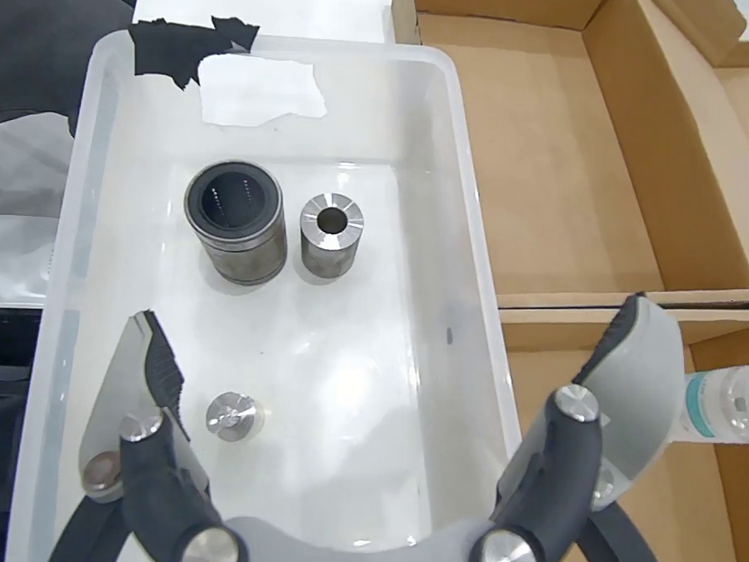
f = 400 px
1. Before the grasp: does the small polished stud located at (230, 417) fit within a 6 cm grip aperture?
Yes.
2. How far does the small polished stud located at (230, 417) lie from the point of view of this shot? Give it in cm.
22.8 cm or so.
